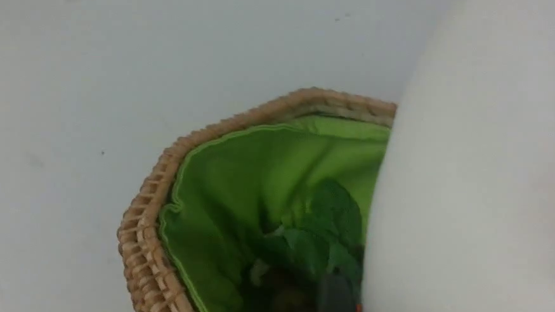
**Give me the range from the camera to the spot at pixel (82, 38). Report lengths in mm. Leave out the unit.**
548

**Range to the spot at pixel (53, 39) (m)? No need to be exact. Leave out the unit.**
0.54

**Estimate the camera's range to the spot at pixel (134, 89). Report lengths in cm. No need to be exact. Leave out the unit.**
50

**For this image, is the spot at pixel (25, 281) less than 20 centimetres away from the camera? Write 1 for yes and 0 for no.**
0

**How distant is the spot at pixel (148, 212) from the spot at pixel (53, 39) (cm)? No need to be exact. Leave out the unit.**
36

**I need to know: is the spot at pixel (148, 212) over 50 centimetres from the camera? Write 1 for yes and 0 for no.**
0

